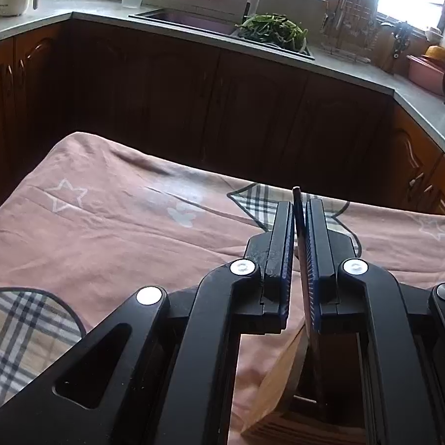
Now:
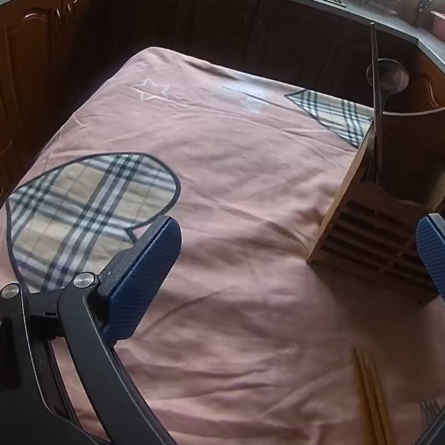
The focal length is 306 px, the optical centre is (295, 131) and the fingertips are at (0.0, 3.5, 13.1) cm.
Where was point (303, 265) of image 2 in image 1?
[235, 438]
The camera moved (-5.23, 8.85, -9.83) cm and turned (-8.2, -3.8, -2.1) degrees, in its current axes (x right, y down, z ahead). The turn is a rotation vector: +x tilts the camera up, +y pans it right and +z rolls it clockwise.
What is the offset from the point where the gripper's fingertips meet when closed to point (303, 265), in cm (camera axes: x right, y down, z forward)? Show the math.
In image 1: (235, 438)
Lens distortion: too large to triangulate
Estimated depth ≈ 27.3 cm
Right of the camera ≈ 0.7 cm
Down from the camera ≈ 12.8 cm
Offset = (right, down, depth) - fingertips = (0.7, 12.8, 27.3) - (0.0, 3.5, 13.1) = (0.7, 9.3, 14.2) cm
Would the fingertips close on that exact spot? no
